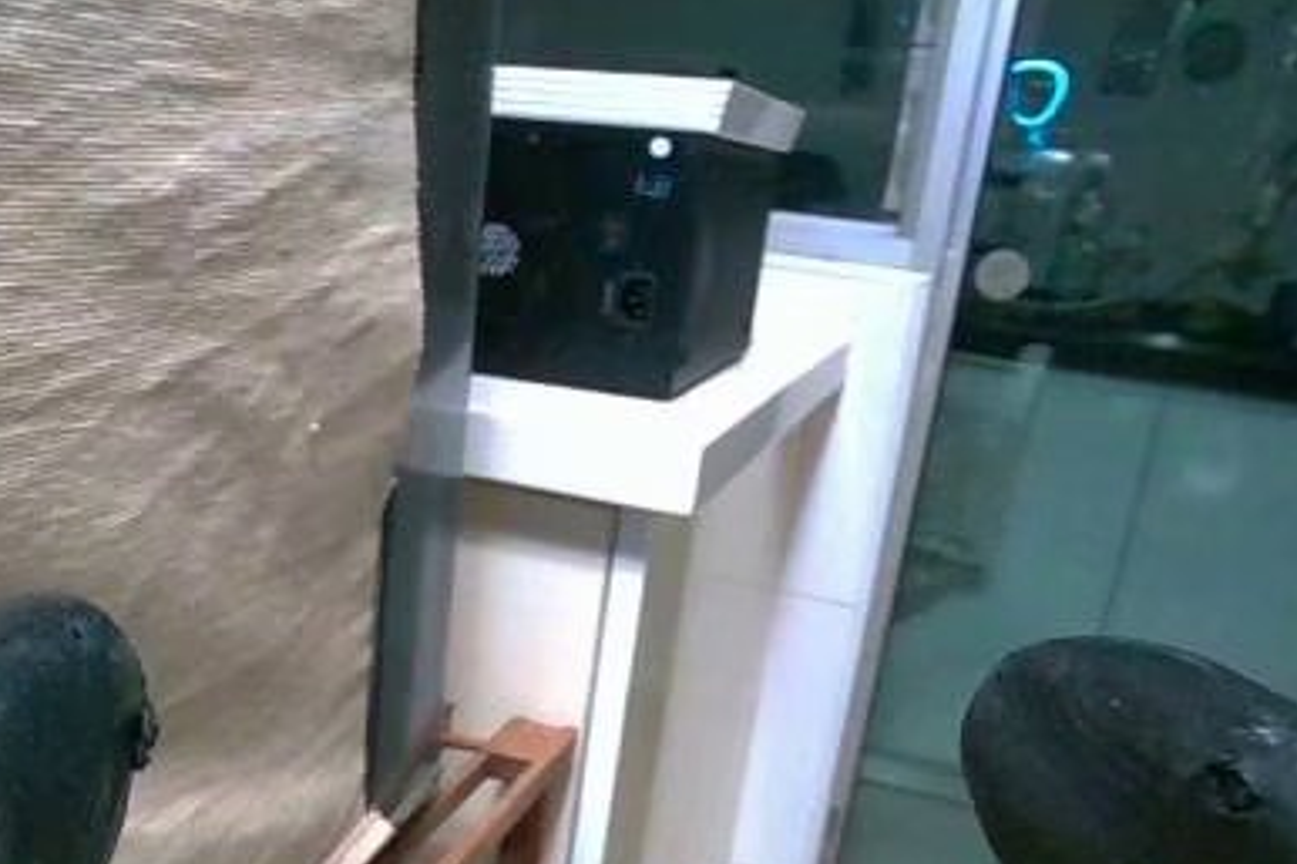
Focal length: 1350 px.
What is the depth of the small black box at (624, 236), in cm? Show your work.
Actual span ≈ 13.3 cm
Edges: (607, 392), (636, 128)
Span in the image = √((636 - 607)² + (392 - 128)²) = 266 px
Distance from the camera = focal length × actual span / span in the image = 1350 × 13.3 / 266 = 67.5 cm
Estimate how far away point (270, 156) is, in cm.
34.0
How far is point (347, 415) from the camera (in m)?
0.408
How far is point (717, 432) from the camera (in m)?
0.662
